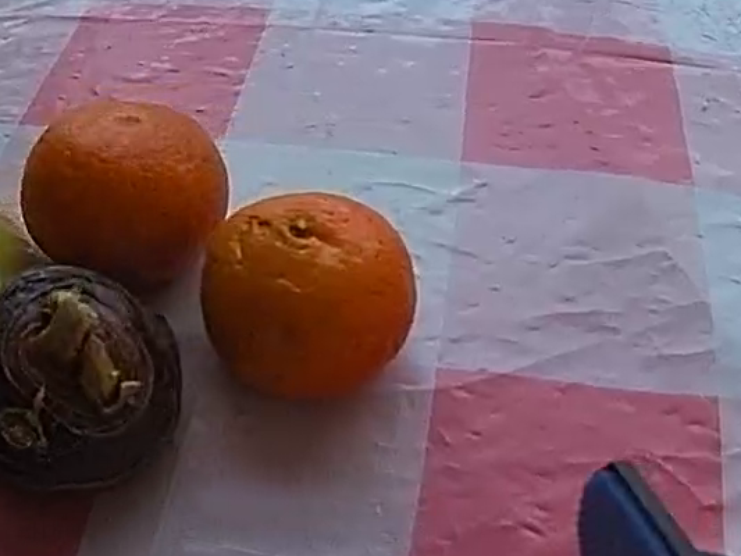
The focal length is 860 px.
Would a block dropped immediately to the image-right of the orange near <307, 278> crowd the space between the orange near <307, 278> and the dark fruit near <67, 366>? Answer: no
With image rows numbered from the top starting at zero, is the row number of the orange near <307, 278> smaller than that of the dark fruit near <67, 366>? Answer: yes
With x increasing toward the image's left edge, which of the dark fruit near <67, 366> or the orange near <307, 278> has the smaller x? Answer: the orange
